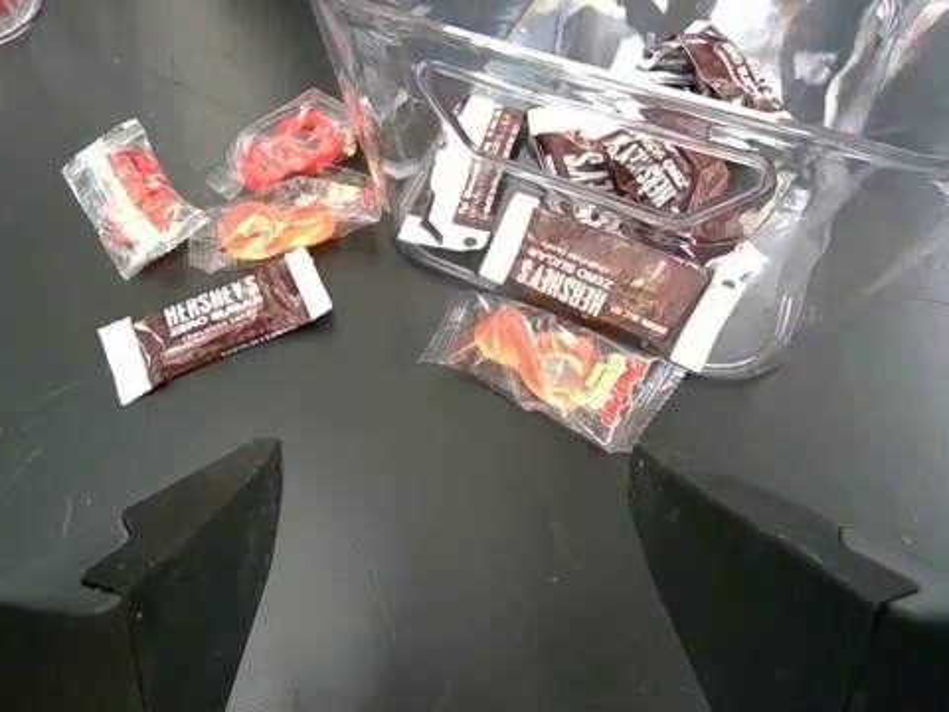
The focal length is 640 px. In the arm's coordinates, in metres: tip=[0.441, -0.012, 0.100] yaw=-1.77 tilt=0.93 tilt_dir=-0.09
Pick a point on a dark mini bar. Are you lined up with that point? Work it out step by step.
Dark mini bar: pixel (216, 325)
Where the gripper would land if lowered vertically: (483, 594)
Error right in the picture ≈ -0.084 m
Error up in the picture ≈ 0.087 m
Picture right, in the arm's axes = (cos(yaw), sin(yaw)) = (cos(-1.77), sin(-1.77)) = (-0.198, -0.980)
Picture up, in the arm's axes = (-sin(yaw), cos(yaw)) = (0.980, -0.198)
Move = error right × picture right + error up × picture up = -0.084 × (-0.198, -0.980) + 0.087 × (0.980, -0.198) = (0.102, 0.065) m
Target = tip + move = (0.441, -0.012) + (0.102, 0.065) = (0.543, 0.053) m
Length of the move = √(0.102² + 0.065²) = 0.121 m
Lined up (within 0.02 m)? 0.121 ≥ 0.02, so no
